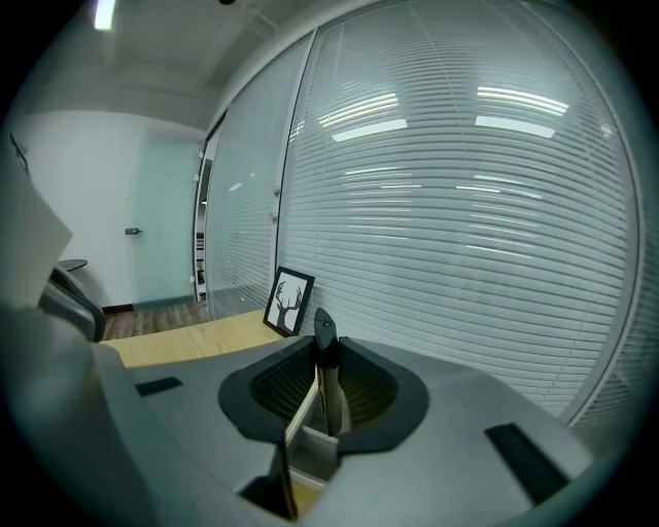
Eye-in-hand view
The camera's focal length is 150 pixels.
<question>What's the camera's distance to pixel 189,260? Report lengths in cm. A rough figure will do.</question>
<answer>162cm.</answer>
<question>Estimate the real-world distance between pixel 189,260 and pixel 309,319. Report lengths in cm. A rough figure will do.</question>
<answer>210cm.</answer>
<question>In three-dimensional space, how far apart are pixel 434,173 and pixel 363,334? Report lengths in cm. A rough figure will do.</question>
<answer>43cm.</answer>
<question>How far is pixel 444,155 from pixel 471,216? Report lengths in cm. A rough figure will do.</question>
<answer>15cm.</answer>
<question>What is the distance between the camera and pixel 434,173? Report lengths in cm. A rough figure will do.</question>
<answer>28cm.</answer>
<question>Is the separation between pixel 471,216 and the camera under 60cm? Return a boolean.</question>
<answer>True</answer>
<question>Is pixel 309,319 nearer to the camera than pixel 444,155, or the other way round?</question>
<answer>Pixel 444,155.</answer>
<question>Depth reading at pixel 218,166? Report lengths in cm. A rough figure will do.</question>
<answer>97cm.</answer>
